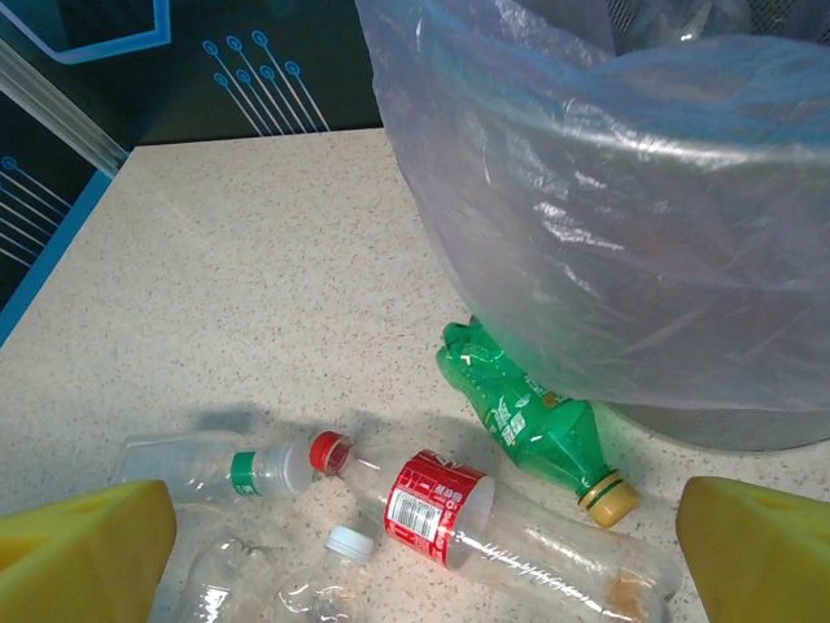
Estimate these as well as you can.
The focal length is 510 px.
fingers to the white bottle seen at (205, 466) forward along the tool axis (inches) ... 8.8
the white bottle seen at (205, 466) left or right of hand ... left
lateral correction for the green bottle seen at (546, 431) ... right
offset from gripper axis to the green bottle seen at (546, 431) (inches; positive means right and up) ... (3.0, -4.9)
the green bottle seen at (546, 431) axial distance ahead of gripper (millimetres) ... 174
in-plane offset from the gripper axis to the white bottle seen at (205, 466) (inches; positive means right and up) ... (-6.4, -7.8)
